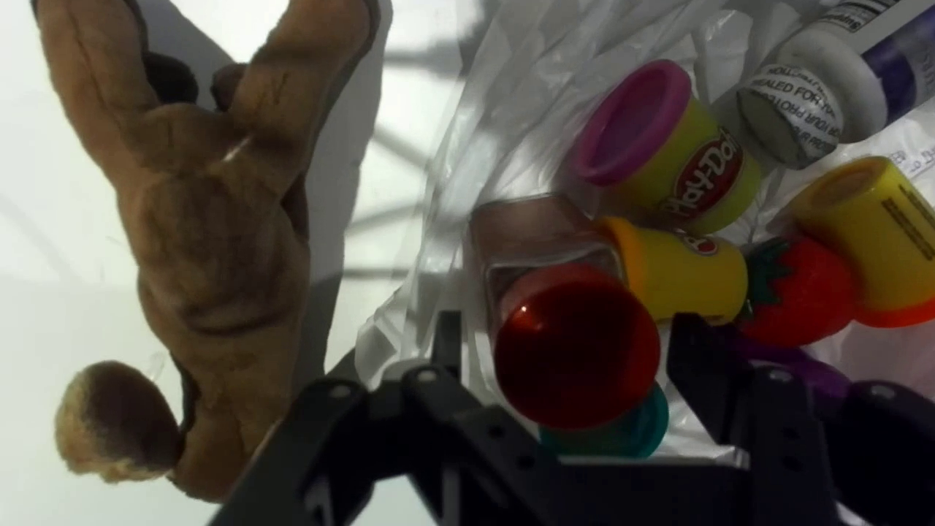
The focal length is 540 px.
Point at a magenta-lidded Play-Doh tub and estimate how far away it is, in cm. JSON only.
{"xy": [672, 153], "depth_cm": 18.3}
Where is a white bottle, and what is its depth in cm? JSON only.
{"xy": [840, 80], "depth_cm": 18.1}
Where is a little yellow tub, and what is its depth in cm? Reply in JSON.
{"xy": [697, 281], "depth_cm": 20.3}
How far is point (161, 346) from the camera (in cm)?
25.4
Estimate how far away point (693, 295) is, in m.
0.205
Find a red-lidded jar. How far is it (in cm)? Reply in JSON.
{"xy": [570, 321], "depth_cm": 14.2}
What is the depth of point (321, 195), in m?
0.231
